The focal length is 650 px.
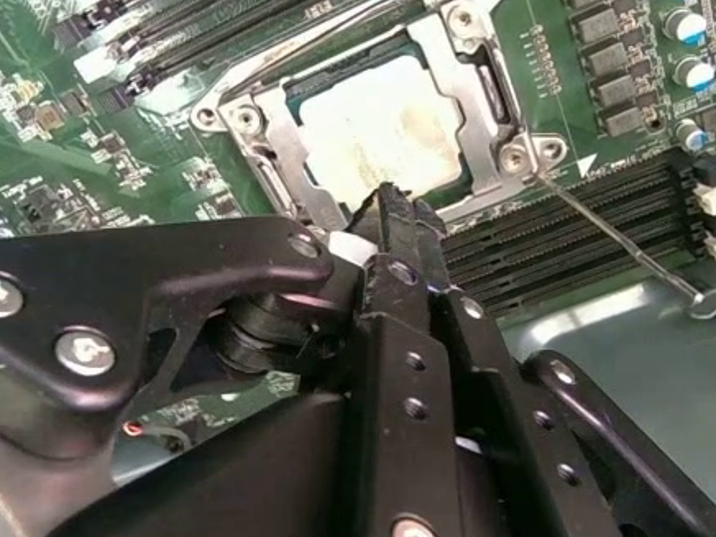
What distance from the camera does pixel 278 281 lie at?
103mm

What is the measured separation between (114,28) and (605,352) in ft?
0.609

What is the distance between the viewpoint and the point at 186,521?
6.1 centimetres

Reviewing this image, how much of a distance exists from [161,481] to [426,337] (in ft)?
0.155

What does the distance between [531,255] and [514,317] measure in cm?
2.7

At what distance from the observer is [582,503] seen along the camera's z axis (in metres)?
0.079

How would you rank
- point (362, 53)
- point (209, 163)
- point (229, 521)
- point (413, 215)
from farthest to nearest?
point (209, 163), point (362, 53), point (413, 215), point (229, 521)

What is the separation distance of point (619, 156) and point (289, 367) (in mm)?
147

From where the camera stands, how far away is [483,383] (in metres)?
0.100

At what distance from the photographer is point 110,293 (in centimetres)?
7.9

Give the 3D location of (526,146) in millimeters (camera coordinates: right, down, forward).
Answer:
(52, -38, 203)

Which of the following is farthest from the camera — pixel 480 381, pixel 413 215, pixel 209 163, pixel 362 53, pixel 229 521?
pixel 209 163

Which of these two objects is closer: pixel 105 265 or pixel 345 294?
pixel 105 265

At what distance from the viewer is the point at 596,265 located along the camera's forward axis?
229 mm

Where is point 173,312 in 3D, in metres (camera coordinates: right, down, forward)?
(-0.025, 0.006, 0.089)

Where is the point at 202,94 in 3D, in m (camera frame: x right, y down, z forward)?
(-0.047, -0.053, 0.197)

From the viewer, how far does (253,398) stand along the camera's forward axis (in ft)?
0.857

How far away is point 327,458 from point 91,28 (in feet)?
0.484

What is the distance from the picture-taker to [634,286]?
236 millimetres

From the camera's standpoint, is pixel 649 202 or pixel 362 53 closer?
pixel 362 53

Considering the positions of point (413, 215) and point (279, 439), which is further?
point (413, 215)

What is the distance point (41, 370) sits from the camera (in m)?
0.064

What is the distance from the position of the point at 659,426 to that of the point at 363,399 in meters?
0.145
